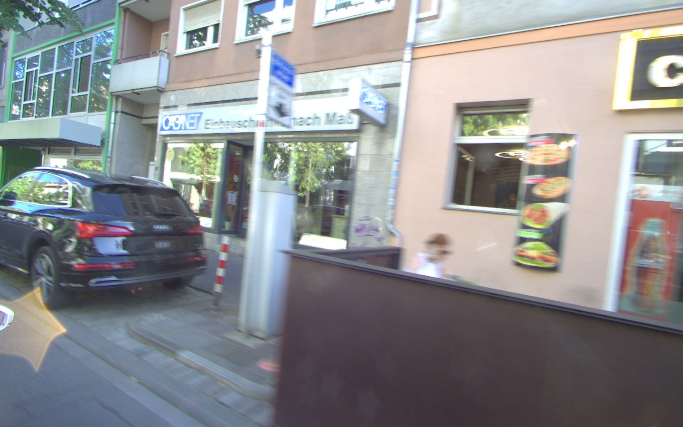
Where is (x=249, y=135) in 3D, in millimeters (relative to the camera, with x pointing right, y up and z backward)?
(-2271, 2041, -8506)

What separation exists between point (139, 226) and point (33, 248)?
1321 mm

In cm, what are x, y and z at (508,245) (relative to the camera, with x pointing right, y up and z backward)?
(263, -35, -556)

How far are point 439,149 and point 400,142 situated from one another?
72cm

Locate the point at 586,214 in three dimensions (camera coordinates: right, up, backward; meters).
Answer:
(3.49, 0.12, -5.04)

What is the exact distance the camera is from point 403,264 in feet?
12.9

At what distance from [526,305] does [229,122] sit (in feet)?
24.3

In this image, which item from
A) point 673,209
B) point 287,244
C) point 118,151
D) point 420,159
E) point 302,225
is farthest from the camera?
point 118,151

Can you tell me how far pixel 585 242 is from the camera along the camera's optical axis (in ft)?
16.5

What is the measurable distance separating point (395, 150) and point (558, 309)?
3627 mm

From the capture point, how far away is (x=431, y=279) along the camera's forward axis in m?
3.29

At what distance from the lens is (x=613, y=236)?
16.0 ft

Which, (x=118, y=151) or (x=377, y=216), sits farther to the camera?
(x=118, y=151)

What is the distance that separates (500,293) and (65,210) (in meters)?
6.02

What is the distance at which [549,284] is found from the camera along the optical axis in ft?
17.2

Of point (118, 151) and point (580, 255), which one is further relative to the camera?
point (118, 151)

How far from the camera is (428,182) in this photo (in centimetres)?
622

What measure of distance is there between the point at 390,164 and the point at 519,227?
8.00ft

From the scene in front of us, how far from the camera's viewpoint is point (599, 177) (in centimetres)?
498

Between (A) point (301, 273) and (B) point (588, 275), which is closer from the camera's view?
(B) point (588, 275)

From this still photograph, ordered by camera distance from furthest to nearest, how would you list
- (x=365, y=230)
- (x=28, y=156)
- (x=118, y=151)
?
(x=28, y=156) > (x=118, y=151) > (x=365, y=230)

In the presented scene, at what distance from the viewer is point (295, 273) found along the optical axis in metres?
7.27

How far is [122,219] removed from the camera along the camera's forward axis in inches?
161
